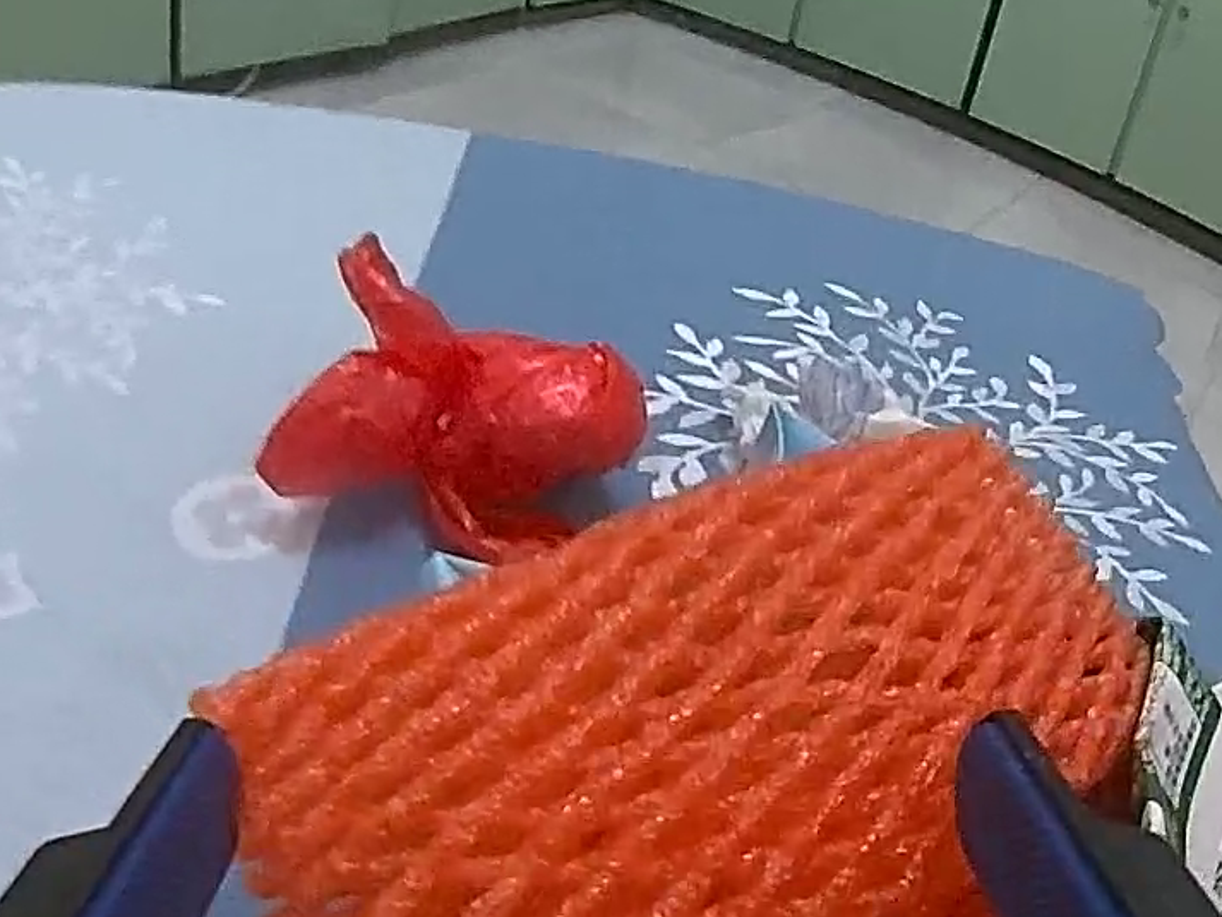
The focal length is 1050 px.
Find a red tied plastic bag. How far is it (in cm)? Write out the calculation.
Pixel: (489, 420)
Opposite edges: (331, 367), (591, 474)
Span in the image = sqrt((591 - 331)^2 + (474 - 367)^2) = 281 px
Physical span: about 6.8 cm
Distance from the camera = focal length * physical span / span in the image = 1050 * 6.8 / 281 = 25.4 cm
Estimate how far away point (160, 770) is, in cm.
9.6
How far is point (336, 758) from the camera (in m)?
0.11
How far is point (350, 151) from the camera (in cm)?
43.5
